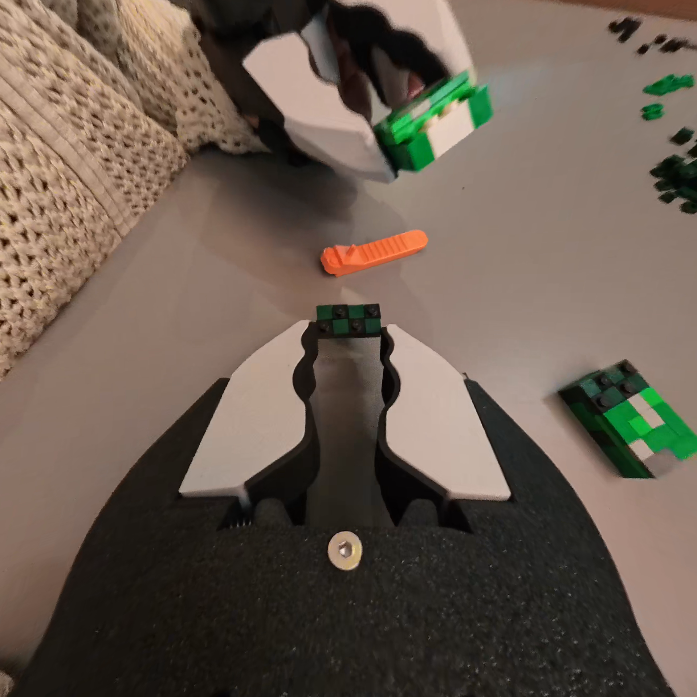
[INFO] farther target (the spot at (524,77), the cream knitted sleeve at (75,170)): the spot at (524,77)
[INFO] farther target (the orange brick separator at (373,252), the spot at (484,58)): the spot at (484,58)
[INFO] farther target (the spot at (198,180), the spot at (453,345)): the spot at (198,180)
